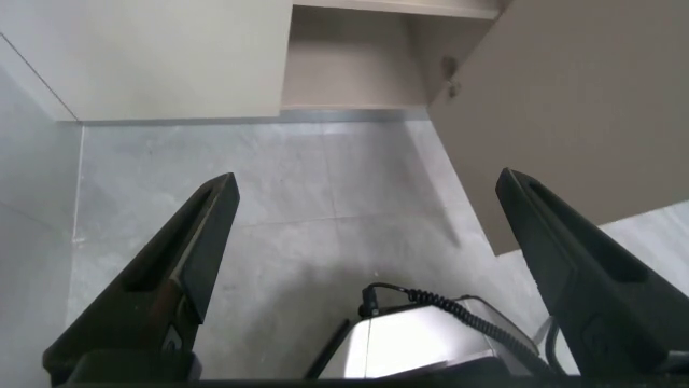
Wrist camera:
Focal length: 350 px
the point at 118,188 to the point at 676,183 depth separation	30.0 cm.
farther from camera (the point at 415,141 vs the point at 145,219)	The point at 415,141.
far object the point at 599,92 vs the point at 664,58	The point at 599,92.
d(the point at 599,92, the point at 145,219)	86.1 cm.
